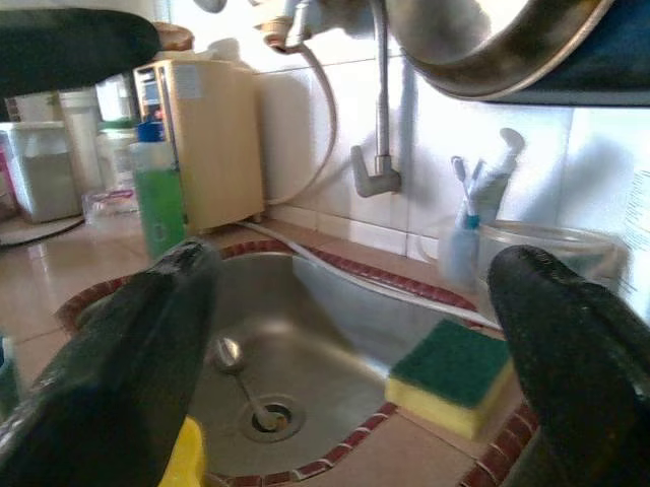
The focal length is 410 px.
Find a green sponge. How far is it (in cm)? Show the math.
Pixel: (452, 374)
Edges: (410, 353), (507, 401)
Apparent size = sqrt((507 - 410)^2 + (401 - 353)^2) = 108 px
Real size: about 7.6 cm
Depth = focal length * real size / apparent size = 410 * 7.6 / 108 = 28.9 cm
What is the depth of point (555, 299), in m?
0.073
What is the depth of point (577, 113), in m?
0.399
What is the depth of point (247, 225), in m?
0.731
